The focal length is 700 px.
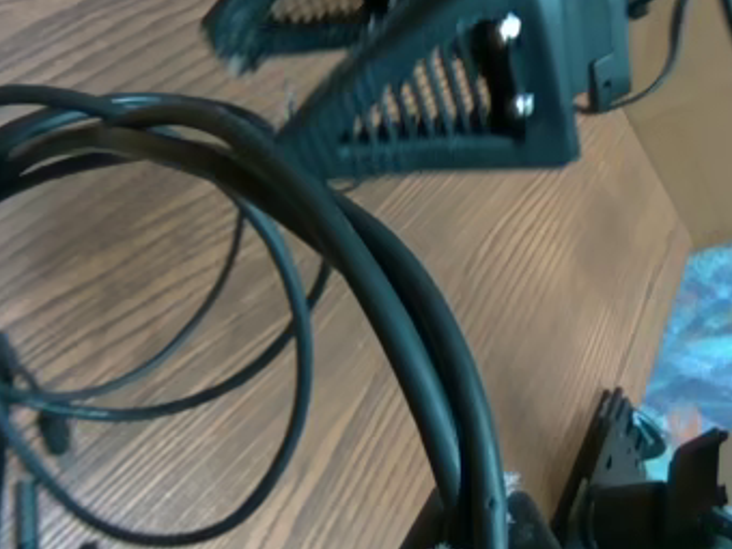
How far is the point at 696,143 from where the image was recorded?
880 millimetres

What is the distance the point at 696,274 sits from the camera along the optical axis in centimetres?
99.2

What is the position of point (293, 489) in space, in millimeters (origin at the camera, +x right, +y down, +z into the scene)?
(-39, 123, 413)

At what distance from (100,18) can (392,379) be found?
0.280 m

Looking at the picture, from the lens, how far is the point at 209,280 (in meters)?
0.418

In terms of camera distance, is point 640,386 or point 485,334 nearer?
point 485,334

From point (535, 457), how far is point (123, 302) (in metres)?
0.345

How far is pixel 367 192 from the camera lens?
0.523 metres

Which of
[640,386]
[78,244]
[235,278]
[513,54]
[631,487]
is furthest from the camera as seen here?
[640,386]

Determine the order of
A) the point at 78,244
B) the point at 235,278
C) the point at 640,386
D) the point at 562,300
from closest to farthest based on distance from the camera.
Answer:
1. the point at 78,244
2. the point at 235,278
3. the point at 562,300
4. the point at 640,386

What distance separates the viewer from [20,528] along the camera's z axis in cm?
32.0

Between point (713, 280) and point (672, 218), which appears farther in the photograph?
point (713, 280)

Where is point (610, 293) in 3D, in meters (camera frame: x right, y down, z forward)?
(0.266, 0.021, 0.732)

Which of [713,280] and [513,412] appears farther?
[713,280]

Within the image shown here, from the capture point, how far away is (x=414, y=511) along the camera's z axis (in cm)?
46.6

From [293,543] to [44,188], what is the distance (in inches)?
8.88

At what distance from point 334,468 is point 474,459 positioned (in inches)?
14.79

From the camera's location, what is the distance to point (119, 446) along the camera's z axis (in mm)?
359

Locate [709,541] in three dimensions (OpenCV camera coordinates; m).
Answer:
(0.227, 0.178, 0.431)

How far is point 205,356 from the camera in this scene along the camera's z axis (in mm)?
402

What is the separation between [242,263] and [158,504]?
0.465ft

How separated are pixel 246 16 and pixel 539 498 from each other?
1.465 feet

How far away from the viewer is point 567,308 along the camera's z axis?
665 millimetres
